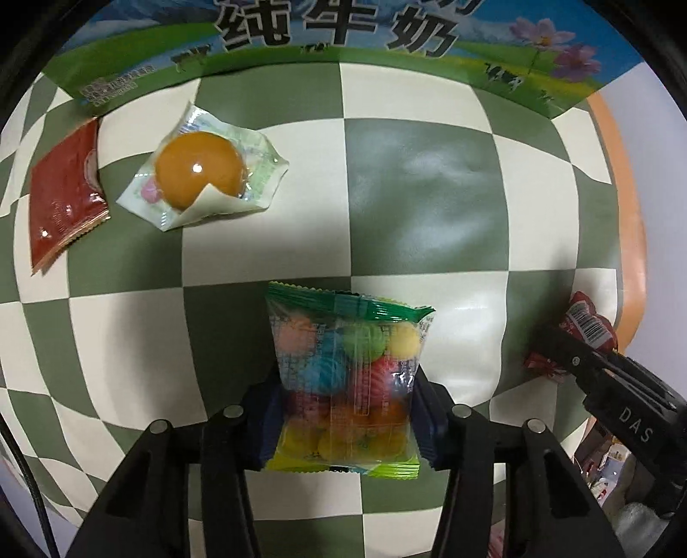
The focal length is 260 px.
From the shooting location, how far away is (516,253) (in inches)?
4.92

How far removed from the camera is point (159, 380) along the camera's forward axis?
11.1cm

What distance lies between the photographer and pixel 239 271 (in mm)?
113

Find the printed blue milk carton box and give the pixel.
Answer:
[343,34]

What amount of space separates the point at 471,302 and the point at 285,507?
0.160m

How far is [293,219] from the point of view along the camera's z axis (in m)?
0.115

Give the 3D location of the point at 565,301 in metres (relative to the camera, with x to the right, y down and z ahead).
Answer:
(0.146, 0.009, 0.129)

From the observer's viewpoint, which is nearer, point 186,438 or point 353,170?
point 186,438

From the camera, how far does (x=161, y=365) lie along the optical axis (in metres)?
0.112

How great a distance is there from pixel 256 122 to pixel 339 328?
11.4cm

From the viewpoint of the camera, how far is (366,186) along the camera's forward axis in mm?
119

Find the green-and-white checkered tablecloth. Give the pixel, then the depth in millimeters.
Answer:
(421, 189), 120 millimeters

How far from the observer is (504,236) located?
12.4cm

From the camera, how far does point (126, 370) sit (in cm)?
10.7

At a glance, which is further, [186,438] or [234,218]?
[234,218]

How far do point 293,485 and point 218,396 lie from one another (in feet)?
0.216

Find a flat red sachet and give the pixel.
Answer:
[64, 193]

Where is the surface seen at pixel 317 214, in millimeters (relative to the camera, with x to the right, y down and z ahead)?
(-12, -34, 117)

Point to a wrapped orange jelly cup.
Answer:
(199, 170)

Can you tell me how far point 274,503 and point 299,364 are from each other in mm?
108

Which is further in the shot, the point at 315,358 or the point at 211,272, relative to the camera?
the point at 211,272

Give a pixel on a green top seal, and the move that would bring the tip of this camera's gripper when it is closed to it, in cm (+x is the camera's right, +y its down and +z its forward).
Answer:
[349,303], offset (0.2, -3.0, -4.2)
